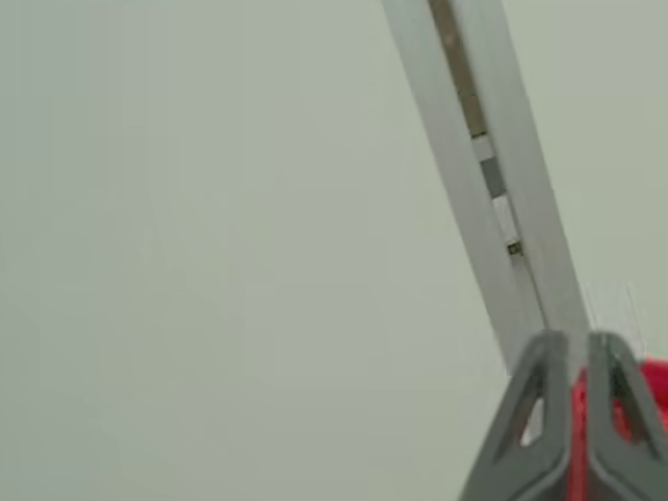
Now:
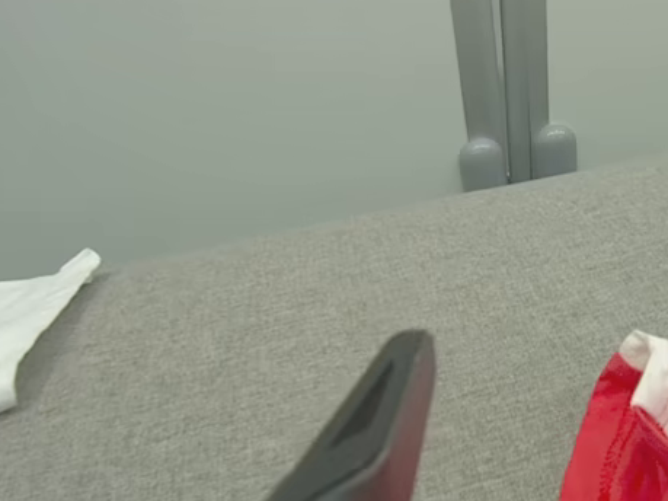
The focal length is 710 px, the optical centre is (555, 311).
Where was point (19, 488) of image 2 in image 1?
out of view
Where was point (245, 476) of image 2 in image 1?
out of view
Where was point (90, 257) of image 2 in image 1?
out of view
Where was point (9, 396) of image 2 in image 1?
out of view
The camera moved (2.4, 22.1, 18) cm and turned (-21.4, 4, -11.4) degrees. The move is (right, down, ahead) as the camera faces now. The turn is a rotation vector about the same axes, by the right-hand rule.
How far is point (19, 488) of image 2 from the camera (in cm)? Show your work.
Same point in image 1: out of view, so can't triangulate
Estimated depth ≈ 20.4 cm
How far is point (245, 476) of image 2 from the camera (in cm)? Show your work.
Same point in image 1: out of view, so can't triangulate
Estimated depth ≈ 20.4 cm
